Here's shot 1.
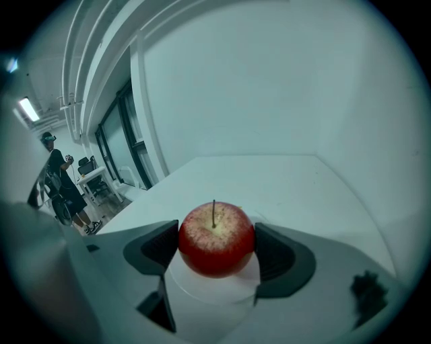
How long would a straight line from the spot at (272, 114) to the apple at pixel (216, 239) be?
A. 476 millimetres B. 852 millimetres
A
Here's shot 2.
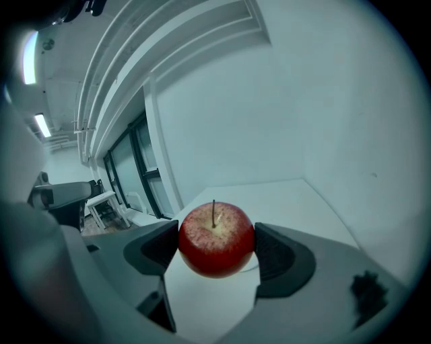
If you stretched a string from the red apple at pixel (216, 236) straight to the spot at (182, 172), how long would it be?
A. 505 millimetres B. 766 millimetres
B
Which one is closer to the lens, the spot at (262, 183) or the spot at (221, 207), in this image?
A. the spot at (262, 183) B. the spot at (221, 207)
B
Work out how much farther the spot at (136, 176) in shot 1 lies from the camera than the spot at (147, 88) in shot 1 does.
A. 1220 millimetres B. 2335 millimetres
A
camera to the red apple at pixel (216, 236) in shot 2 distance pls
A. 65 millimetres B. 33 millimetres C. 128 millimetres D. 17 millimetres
A
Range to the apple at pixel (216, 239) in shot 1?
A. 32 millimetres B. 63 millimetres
B
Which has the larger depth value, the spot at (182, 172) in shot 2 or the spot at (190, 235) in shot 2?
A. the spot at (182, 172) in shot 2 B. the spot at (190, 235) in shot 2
A
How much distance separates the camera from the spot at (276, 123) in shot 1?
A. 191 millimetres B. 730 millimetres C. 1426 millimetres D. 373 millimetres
D
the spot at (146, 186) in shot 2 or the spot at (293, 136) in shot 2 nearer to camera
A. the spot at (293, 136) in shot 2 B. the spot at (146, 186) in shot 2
A
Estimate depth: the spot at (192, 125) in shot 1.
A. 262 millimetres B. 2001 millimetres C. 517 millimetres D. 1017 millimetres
C
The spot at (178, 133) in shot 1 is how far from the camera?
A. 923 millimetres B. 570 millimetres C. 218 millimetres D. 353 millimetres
B
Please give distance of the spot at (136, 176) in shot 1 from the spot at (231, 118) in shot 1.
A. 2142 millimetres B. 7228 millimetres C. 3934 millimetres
A
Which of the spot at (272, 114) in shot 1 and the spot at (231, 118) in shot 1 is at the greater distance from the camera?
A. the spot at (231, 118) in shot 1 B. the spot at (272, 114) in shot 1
A
